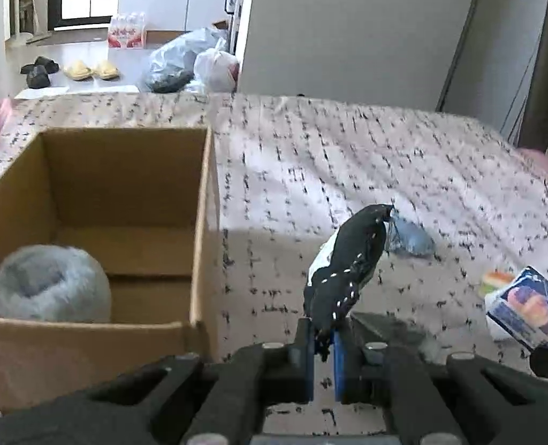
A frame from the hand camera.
ok so the grey fluffy ball at column 49, row 284 and the open cardboard box at column 62, row 340, which one is further away from the camera in this shot
Tell me briefly. It would be the grey fluffy ball.
Less than 0.04m between the lens and the surface at column 438, row 437? no
Which is nearer in depth, the surface at column 306, row 52 or the surface at column 269, row 153? Tell me briefly. The surface at column 269, row 153 is in front.
